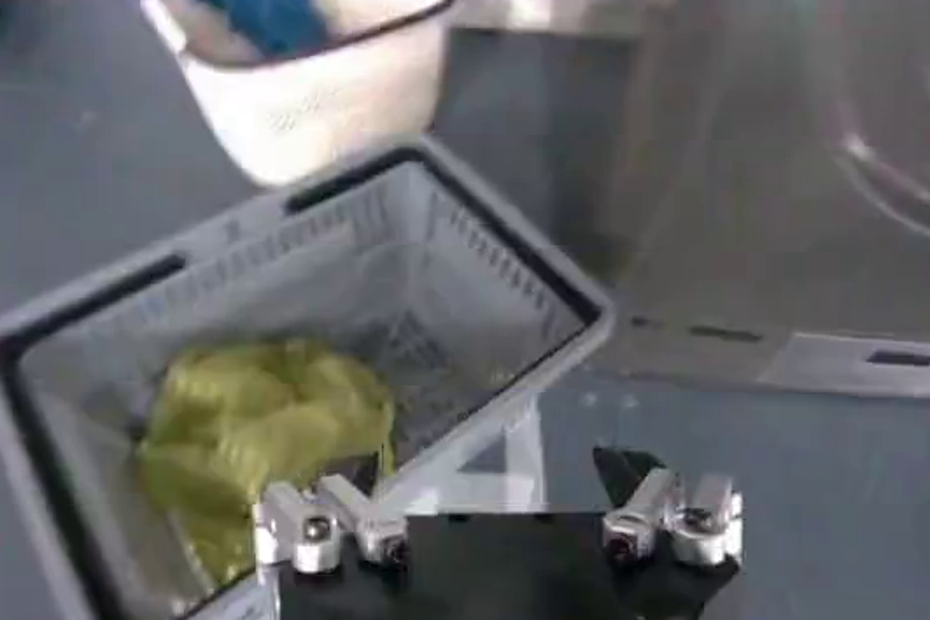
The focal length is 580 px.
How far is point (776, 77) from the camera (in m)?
0.44
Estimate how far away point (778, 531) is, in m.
0.64
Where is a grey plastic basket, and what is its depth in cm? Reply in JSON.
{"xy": [386, 260], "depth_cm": 68.5}
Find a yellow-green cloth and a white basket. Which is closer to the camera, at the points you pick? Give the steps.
Yellow-green cloth: pixel (268, 408), depth ≈ 57.2 cm
White basket: pixel (296, 111), depth ≈ 78.8 cm
Compare the depths: 57.2 < 78.8
Answer: yellow-green cloth
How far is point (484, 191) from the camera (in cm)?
58.5
